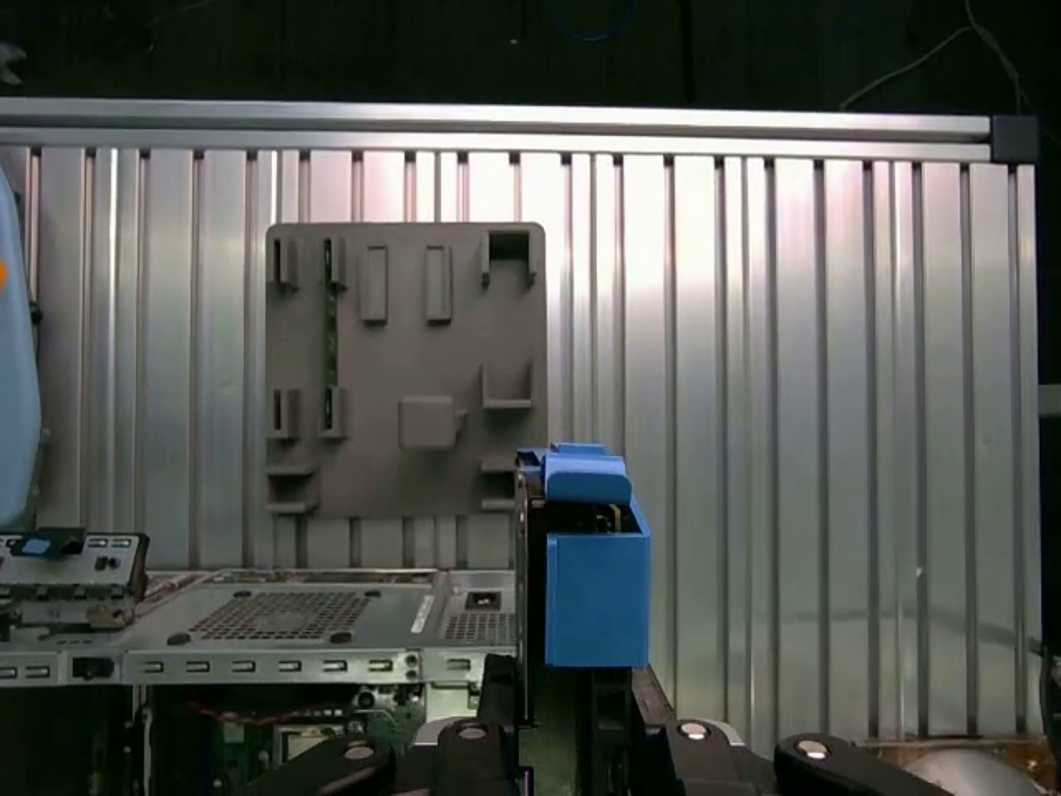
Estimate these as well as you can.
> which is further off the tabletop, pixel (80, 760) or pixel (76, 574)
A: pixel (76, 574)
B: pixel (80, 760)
A
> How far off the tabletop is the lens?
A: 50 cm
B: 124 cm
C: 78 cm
A
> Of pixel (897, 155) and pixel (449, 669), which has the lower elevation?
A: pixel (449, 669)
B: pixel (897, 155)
B
